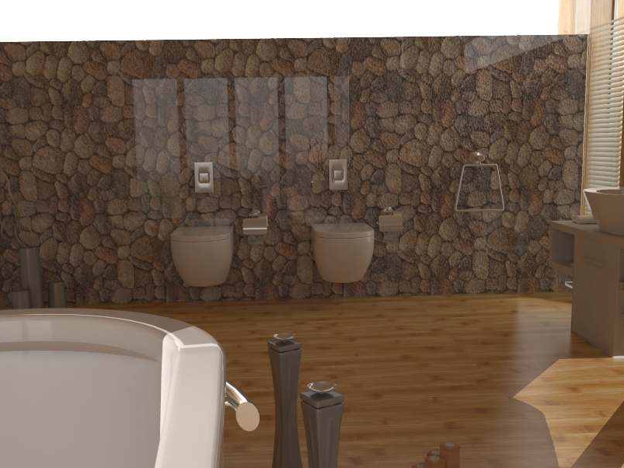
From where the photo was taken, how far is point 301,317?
4.16m

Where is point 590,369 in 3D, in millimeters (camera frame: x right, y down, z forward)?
(1264, 617, 3151)

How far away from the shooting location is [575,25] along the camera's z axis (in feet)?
14.8

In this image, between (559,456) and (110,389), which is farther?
(559,456)

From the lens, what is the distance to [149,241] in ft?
14.9

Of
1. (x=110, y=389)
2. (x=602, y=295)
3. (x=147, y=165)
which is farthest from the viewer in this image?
(x=147, y=165)

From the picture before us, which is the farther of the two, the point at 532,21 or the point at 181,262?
the point at 532,21

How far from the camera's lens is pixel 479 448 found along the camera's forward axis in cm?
235

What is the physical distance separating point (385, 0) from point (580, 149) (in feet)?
5.35

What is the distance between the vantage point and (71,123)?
4410mm

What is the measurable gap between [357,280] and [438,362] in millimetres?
1151

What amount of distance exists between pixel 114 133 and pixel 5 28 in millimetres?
926

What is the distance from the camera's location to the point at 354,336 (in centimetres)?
374

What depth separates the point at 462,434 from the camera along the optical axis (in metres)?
2.47

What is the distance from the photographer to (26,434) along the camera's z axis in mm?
1428

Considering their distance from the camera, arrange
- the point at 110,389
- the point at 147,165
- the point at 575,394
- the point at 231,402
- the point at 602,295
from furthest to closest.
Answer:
1. the point at 147,165
2. the point at 602,295
3. the point at 575,394
4. the point at 110,389
5. the point at 231,402

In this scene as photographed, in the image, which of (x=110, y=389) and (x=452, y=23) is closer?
(x=110, y=389)

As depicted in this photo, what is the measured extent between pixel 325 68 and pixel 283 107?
371mm

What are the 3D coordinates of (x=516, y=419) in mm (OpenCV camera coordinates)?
(768, 697, 2598)

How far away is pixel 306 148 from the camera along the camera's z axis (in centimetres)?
452

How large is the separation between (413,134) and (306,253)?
106 cm

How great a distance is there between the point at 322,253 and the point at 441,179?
40.1 inches

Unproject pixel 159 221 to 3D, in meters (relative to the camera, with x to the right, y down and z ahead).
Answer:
(-1.00, -0.08, 4.52)
